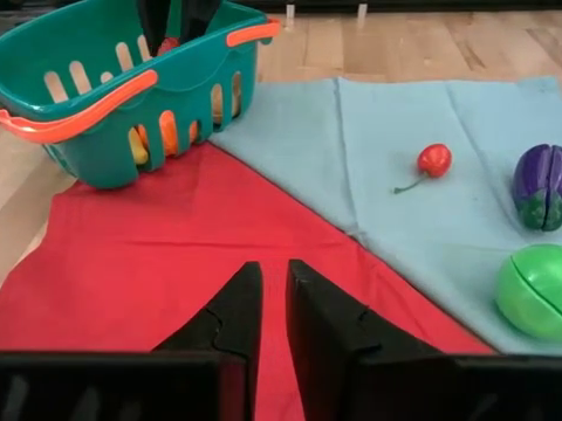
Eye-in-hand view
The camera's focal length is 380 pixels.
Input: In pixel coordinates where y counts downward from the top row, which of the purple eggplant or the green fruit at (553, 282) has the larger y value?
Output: the green fruit
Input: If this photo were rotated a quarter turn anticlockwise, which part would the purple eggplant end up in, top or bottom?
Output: top
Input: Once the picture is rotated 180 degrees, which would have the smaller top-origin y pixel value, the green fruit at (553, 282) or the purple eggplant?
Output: the green fruit
